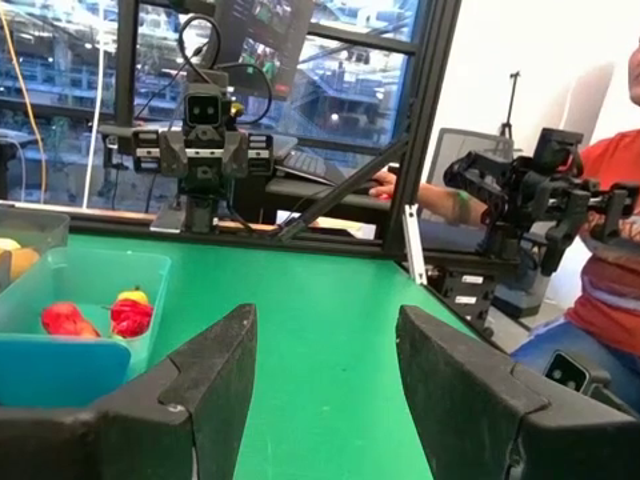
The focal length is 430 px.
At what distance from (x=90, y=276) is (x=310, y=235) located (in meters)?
0.452

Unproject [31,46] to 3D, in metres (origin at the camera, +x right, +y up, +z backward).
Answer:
(-1.954, 1.314, -2.778)

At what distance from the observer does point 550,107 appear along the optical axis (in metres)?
3.402

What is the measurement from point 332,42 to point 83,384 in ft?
11.088

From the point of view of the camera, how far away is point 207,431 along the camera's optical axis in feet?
0.205

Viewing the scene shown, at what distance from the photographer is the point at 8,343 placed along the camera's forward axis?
0.278m

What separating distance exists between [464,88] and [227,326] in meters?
3.651

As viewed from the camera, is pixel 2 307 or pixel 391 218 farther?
pixel 391 218

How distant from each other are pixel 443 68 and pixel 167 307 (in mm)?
590

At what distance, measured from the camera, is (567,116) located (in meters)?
3.340

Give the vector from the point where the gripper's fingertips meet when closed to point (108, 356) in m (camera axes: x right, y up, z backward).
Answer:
(-0.153, -0.063, -0.185)

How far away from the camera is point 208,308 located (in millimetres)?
489

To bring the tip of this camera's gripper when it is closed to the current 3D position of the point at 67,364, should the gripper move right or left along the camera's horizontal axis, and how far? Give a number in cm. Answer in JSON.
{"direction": "left", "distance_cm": 18.1}

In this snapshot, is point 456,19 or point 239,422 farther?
point 456,19

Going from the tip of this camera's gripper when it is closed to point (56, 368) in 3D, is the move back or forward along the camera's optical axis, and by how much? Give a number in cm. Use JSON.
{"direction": "forward", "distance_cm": 17.9}

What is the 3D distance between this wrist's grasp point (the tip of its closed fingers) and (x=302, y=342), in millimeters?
356

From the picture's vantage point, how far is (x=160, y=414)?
0.053 m

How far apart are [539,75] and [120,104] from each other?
328.4 cm

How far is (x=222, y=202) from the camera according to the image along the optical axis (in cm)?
77.6

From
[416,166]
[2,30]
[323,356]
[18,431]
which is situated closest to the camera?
[18,431]

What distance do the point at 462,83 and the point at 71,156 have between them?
2935 millimetres

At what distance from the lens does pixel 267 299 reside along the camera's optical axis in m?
0.542

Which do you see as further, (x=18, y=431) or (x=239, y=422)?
(x=239, y=422)

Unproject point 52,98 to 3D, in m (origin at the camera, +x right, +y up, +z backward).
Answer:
(-1.868, 0.993, -2.881)

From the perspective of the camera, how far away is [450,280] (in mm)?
904

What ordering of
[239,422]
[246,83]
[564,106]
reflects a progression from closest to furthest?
1. [239,422]
2. [246,83]
3. [564,106]

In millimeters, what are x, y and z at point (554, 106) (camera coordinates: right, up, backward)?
(1774, 1019, -3401)
